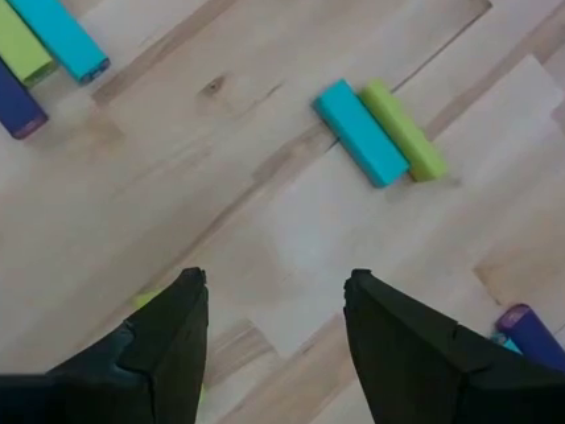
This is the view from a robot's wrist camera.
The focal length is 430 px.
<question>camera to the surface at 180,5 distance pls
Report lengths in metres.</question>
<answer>0.285 m</answer>
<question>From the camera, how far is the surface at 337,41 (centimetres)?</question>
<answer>30.6 cm</answer>
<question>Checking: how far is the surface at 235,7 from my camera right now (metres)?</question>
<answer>0.293 m</answer>
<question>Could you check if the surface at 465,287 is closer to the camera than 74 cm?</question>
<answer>Yep</answer>
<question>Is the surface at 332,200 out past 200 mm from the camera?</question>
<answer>Yep</answer>
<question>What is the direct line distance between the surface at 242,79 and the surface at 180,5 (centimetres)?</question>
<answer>6.6 cm</answer>
